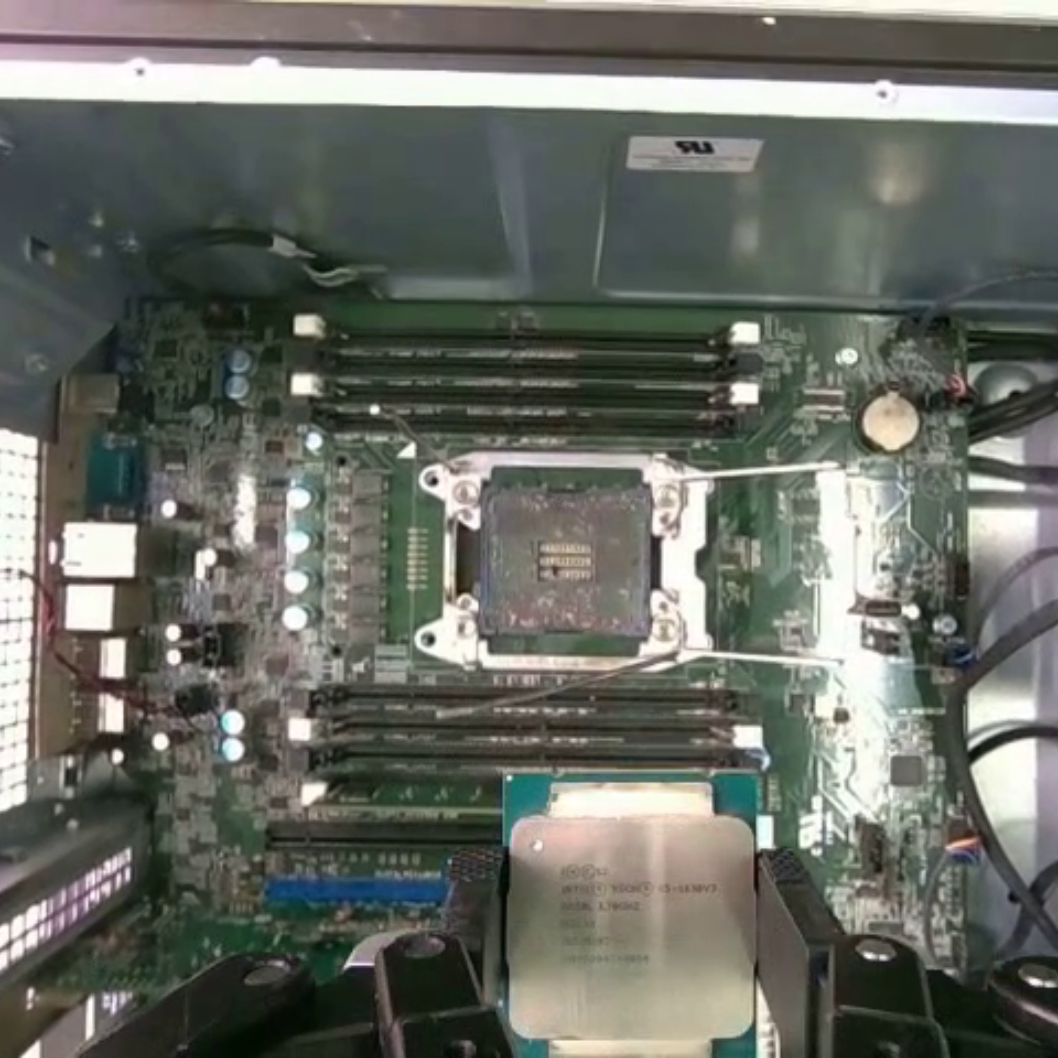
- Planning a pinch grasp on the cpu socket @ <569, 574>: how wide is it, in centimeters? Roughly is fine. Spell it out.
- Nine centimetres.
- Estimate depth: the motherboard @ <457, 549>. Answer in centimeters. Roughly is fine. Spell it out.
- Thirty centimetres.
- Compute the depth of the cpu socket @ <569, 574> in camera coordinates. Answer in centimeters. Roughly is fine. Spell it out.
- Thirty centimetres.
